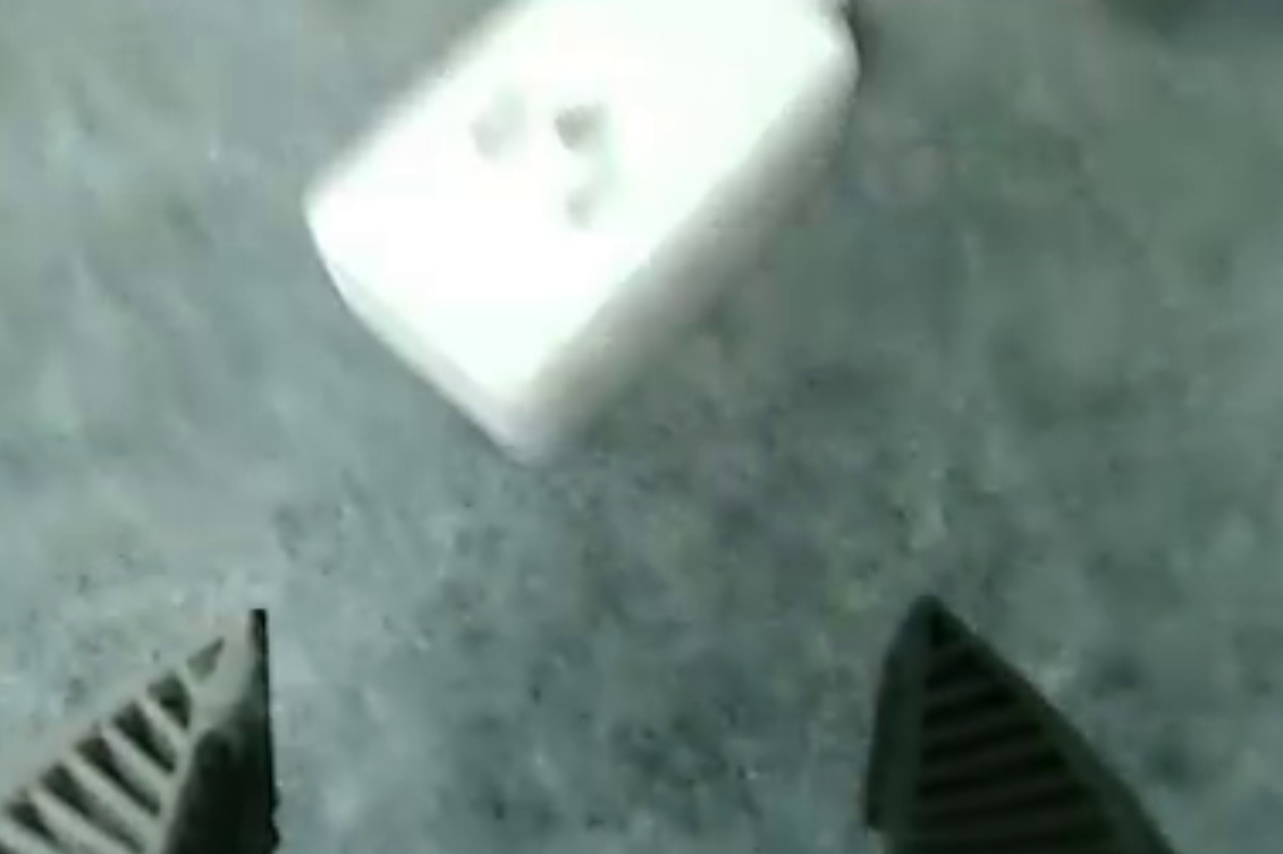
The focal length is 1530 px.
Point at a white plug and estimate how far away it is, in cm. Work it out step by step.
Pixel: (542, 212)
Opposite edges: (487, 22), (732, 268)
Size in pixels = √((732 − 487)² + (268 − 22)²) = 347 px
True size ≈ 3.4 cm
Depth = focal length × true size ÷ size in pixels = 1530 × 3.4 ÷ 347 = 15.0 cm
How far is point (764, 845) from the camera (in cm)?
14.3
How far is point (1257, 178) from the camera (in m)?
0.145
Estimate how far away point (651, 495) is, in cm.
15.2
